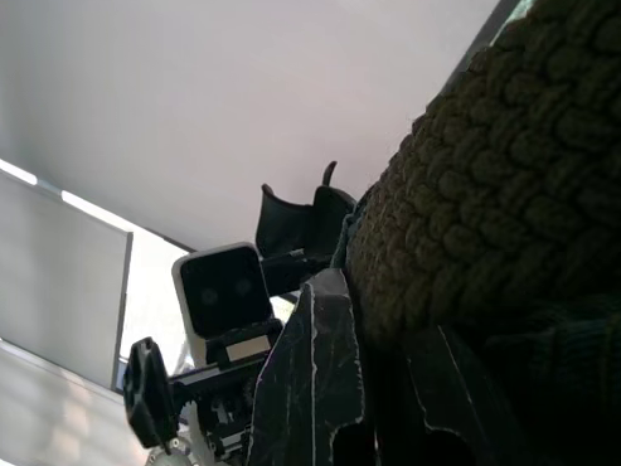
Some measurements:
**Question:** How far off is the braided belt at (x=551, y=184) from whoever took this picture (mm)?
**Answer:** ~62 mm

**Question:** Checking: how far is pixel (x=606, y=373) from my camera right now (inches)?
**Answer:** ~2.7 in

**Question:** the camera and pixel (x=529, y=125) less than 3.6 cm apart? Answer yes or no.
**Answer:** No

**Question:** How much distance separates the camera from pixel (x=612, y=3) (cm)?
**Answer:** ~6.1 cm

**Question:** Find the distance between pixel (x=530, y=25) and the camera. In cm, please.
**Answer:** ~6.8 cm

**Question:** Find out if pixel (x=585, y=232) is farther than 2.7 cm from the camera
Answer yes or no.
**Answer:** Yes

